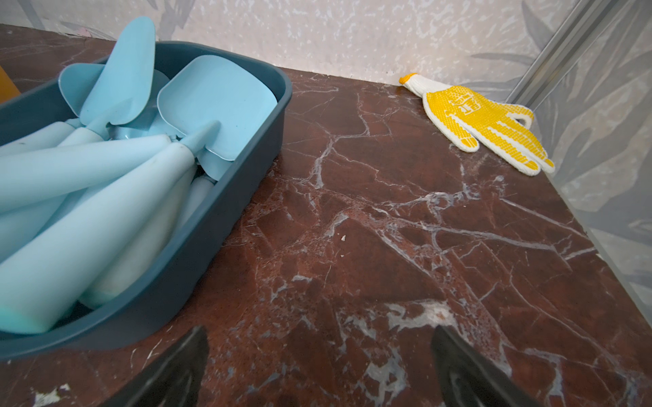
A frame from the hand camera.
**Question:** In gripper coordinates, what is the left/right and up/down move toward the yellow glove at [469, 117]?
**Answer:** You'd move 0.210 metres right and 0.046 metres up.

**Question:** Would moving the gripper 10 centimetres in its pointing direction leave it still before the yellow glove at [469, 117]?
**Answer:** yes

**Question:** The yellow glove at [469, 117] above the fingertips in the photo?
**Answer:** Yes.

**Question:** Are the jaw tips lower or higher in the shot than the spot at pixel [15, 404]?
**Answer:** In the shot, the jaw tips appear higher than the spot at pixel [15, 404].

